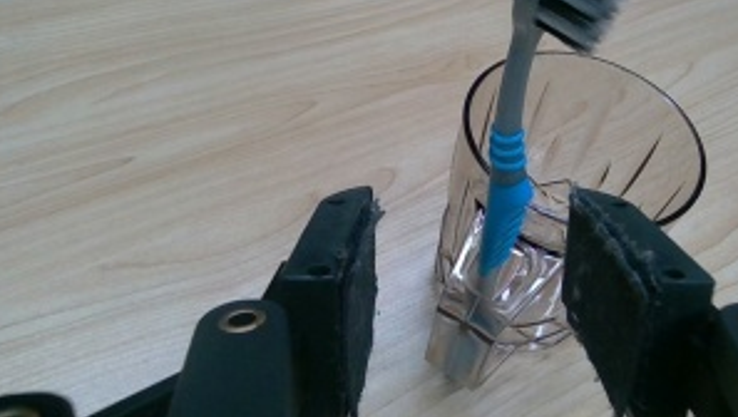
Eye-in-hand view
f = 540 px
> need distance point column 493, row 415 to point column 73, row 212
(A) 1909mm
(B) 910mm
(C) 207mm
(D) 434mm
(C) 207mm
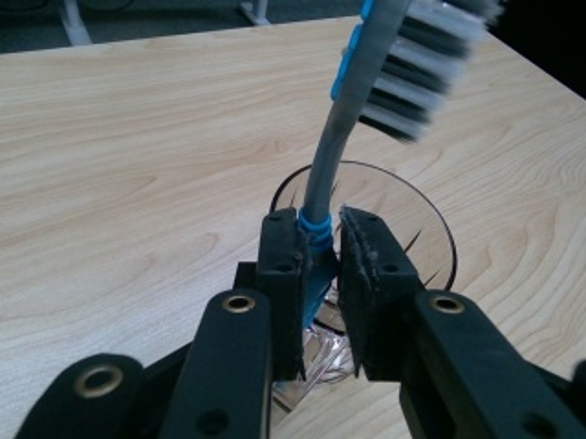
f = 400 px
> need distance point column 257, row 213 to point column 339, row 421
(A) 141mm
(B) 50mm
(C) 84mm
(A) 141mm
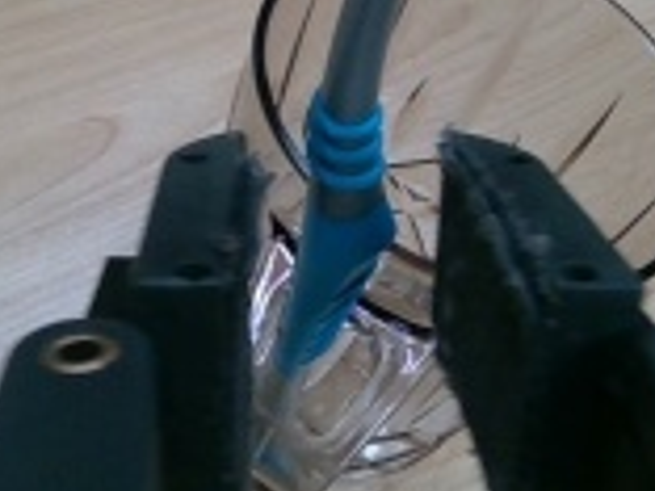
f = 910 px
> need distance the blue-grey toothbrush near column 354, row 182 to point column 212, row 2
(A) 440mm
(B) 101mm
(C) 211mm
(C) 211mm
